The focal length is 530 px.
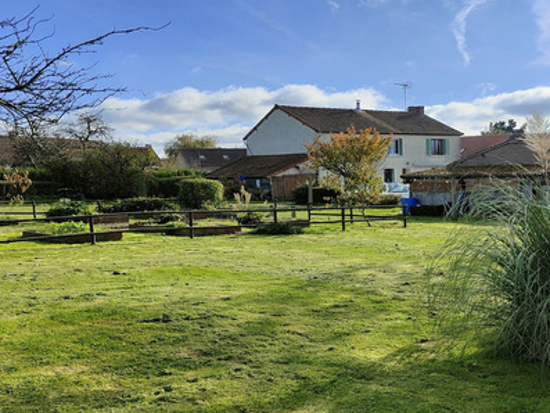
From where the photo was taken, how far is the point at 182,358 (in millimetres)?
4447

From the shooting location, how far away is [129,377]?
407cm

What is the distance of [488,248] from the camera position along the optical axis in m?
4.01

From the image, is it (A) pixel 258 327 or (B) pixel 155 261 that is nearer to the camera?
(A) pixel 258 327

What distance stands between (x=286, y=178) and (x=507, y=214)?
34.0m

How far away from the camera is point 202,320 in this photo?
553cm

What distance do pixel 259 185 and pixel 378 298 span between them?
3366 cm

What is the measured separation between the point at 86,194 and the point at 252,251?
2920 cm

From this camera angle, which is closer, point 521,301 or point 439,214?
point 521,301

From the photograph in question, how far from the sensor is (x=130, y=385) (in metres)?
3.90

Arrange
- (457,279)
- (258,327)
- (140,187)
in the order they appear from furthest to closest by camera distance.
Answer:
(140,187) → (258,327) → (457,279)

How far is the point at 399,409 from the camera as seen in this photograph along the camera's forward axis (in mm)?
3277

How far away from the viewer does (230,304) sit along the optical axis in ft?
20.6

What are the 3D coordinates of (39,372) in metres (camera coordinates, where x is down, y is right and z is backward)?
(1.29, -1.82, -4.29)

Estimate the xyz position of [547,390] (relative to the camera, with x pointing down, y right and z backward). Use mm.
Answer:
(1249, 1855, -3397)

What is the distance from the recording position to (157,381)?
3.95 metres

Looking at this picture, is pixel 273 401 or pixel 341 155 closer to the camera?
pixel 273 401

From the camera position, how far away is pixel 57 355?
4677 mm

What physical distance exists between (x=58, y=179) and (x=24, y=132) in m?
37.7

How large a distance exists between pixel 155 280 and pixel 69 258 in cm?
399

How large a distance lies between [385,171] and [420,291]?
3804cm

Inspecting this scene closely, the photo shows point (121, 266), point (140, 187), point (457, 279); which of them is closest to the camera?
point (457, 279)

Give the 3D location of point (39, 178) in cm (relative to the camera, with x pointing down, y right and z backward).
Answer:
(-205, -1719, -4092)
